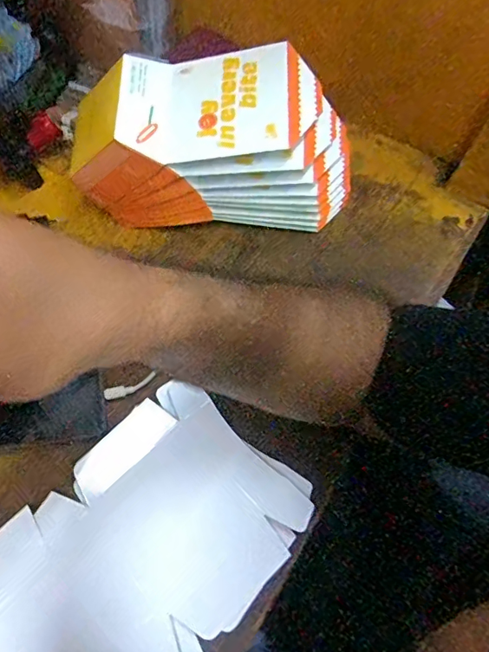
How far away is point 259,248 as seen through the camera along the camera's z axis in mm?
531

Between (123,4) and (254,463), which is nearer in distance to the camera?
(254,463)

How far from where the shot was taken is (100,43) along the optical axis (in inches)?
20.95

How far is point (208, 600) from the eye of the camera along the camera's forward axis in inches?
16.23

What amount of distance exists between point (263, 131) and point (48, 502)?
0.369 metres

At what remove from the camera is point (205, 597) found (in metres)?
0.413

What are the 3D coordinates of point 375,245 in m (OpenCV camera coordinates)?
(0.133, -0.084, 0.541)

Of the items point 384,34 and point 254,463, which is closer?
point 254,463

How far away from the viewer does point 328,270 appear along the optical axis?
542mm

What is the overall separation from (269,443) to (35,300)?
0.389 metres

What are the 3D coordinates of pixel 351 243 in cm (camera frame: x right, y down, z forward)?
(10.9, -8.6, 54.1)

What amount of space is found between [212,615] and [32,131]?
1.673ft

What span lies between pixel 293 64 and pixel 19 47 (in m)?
0.286

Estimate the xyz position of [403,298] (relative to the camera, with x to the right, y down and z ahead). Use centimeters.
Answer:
(15.7, -2.8, 52.8)

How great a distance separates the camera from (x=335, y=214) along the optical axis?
1.743 ft

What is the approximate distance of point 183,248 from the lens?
53.9 cm

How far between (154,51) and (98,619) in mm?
570

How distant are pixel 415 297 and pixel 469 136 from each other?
0.162 metres

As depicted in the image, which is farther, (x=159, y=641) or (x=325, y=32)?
(x=325, y=32)

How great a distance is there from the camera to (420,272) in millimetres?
533

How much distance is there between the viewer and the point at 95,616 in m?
0.395

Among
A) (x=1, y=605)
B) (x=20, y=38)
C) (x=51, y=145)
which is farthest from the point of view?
(x=51, y=145)

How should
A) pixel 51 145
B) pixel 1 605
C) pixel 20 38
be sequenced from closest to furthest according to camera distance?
pixel 1 605 → pixel 20 38 → pixel 51 145
